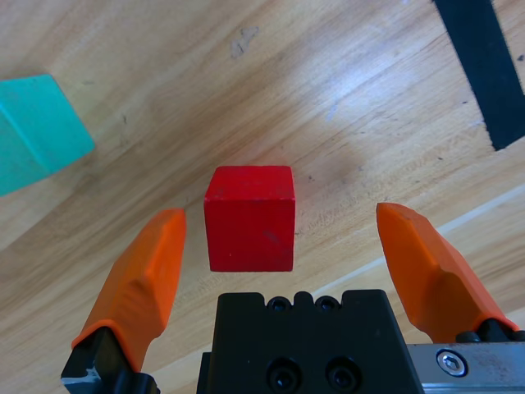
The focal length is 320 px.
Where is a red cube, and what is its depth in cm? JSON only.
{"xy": [250, 217], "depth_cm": 14.1}
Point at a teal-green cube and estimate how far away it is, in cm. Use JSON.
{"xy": [37, 132], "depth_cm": 13.6}
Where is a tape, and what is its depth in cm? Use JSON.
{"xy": [484, 66], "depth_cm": 14.9}
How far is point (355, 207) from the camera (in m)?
0.183
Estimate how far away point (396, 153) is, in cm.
16.8
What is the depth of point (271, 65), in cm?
15.1
